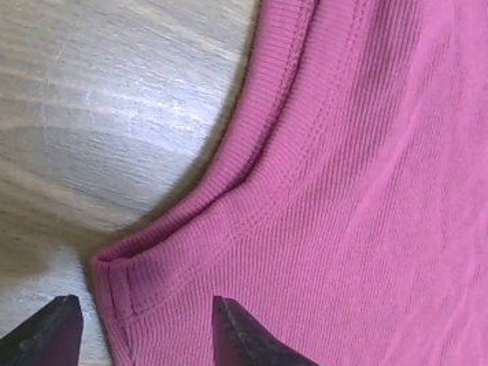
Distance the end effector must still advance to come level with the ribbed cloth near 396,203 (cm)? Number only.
6.5

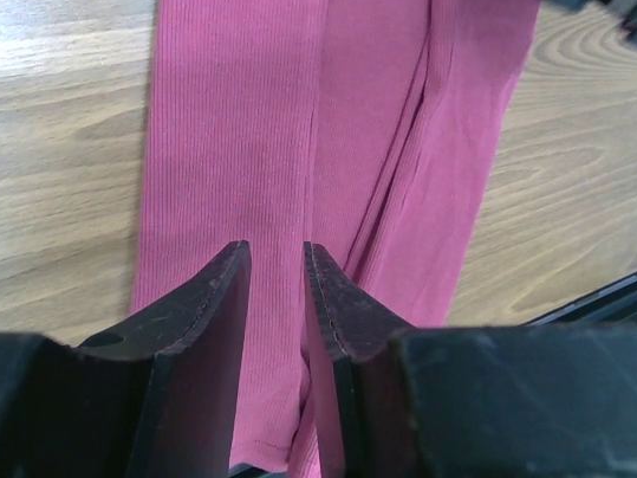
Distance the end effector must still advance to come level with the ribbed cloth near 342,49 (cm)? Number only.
10.8

